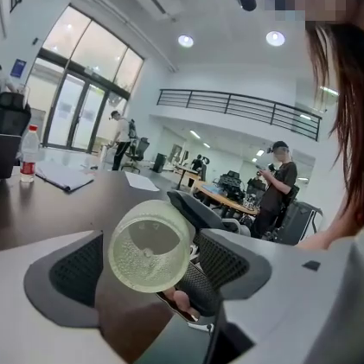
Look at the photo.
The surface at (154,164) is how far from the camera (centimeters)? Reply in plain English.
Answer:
In this image, the depth of the surface at (154,164) is roughly 604.8 centimeters.
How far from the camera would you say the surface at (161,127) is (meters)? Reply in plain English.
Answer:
Relative to the camera, the surface at (161,127) sits at a depth of 5.813 meters.
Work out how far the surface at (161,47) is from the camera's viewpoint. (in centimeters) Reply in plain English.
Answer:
The surface at (161,47) appears at a camera distance of 336.1 centimeters.
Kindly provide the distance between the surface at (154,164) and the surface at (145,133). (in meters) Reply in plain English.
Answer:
Going straight from the surface at (154,164) to the surface at (145,133) covers 1.557 meters.
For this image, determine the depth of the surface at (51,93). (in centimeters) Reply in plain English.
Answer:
The estimated depth of the surface at (51,93) from the camera is 185.7 centimeters.
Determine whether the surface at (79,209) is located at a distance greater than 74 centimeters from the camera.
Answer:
no
